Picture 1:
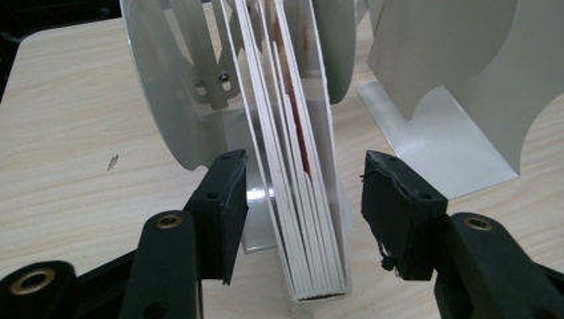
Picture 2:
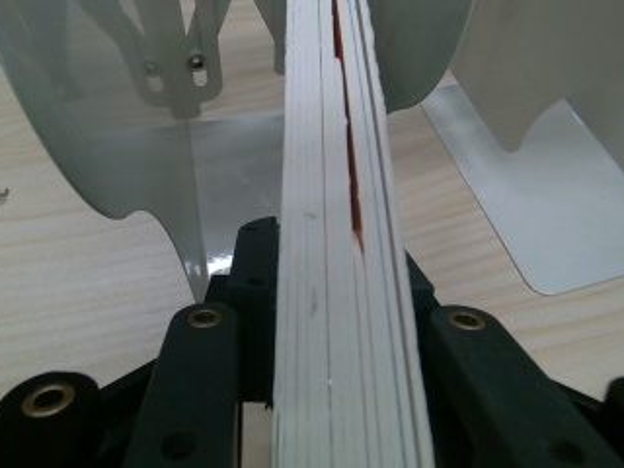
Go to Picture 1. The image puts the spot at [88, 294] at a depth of 6.3 centimeters.
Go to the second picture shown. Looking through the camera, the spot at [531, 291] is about 20.2 centimeters away.
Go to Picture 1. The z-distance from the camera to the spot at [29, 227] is 21.8 centimeters.
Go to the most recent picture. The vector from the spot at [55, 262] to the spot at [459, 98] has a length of 23.7 centimeters.
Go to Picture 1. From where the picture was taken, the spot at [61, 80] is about 30.2 centimeters away.
